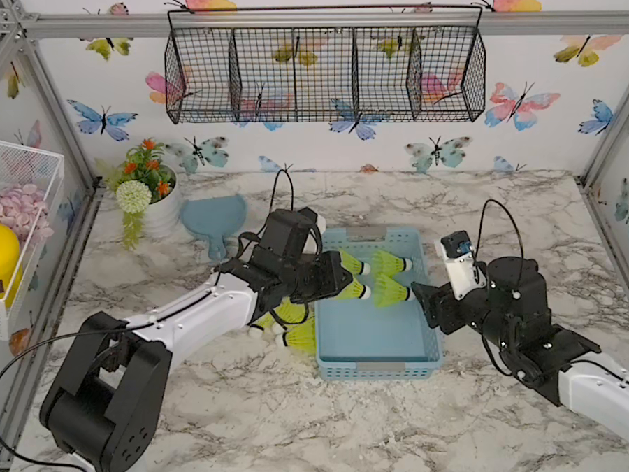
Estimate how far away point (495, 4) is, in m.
0.951
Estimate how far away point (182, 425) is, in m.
0.878
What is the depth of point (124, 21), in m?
0.951
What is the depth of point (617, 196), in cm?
117.4
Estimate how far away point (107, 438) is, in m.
0.470
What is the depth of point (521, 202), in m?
1.199
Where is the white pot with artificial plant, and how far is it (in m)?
(144, 187), 1.014 m
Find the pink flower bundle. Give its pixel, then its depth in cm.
(25, 208), 70.5 cm
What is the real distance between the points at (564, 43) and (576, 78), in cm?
8.3
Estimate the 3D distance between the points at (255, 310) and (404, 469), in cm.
38.9
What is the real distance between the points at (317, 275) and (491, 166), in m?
0.656
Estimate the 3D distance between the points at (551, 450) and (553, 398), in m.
0.316
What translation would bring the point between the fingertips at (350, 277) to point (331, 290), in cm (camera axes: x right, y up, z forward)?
-3.6, -1.1, -10.3
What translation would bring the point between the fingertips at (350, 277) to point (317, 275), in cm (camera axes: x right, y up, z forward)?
-5.7, 1.2, -10.0
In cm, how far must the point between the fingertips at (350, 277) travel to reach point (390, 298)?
13.0
